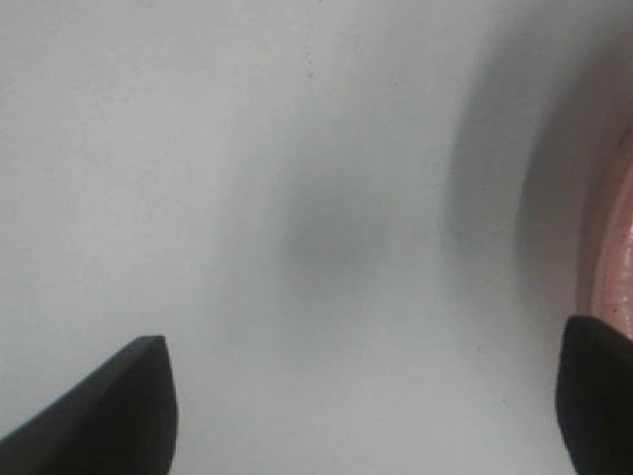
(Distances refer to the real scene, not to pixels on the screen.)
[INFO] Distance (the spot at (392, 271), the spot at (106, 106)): 96 mm
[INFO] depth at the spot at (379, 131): 189 mm
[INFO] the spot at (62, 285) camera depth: 199 mm
